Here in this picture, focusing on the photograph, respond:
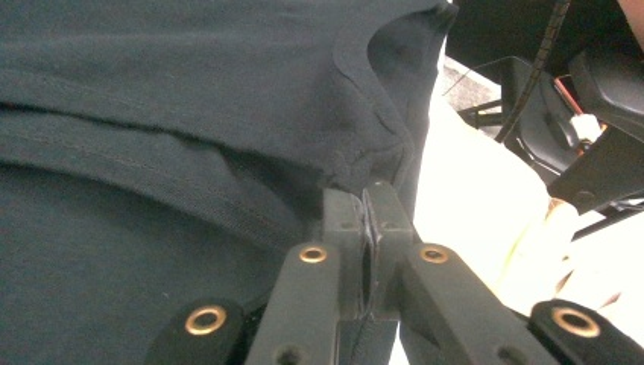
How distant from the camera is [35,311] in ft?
0.308

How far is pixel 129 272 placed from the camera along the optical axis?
0.376 feet

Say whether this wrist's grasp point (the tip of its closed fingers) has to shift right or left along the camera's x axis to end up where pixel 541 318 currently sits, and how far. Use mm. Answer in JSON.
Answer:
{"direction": "right", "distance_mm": 29}

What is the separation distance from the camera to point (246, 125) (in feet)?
0.507

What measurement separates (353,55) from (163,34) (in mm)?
106

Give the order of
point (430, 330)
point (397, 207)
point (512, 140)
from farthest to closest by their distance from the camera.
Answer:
point (512, 140) > point (397, 207) > point (430, 330)

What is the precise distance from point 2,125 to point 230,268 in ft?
0.299

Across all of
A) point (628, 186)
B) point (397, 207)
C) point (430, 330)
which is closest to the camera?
point (430, 330)

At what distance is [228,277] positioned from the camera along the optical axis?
134 mm

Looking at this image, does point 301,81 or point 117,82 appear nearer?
point 117,82

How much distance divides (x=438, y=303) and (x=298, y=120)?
0.420 ft

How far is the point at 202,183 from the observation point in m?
0.130

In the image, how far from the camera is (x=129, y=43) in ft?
0.479

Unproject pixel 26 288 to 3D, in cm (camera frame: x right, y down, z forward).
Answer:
(-8.6, 3.1, 9.5)

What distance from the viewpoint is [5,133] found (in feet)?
0.349

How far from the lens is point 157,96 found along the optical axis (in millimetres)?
139

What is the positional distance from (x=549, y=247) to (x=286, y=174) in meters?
0.348

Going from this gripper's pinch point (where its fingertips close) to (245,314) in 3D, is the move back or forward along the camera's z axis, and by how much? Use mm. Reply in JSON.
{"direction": "back", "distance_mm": 51}

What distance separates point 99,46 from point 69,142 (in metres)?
0.048

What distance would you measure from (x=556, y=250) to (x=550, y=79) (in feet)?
2.631

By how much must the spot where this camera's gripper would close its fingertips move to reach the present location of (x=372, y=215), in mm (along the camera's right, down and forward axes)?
(4, 1, -26)

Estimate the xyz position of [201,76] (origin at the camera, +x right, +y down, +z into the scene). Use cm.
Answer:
(-5.9, -5.2, 16.1)

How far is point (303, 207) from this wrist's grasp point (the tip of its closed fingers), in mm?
45

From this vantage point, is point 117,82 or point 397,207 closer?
point 397,207

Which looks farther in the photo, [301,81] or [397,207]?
[301,81]

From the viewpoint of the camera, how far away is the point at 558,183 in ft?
1.452

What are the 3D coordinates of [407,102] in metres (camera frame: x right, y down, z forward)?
(0.057, -0.054, 0.222)
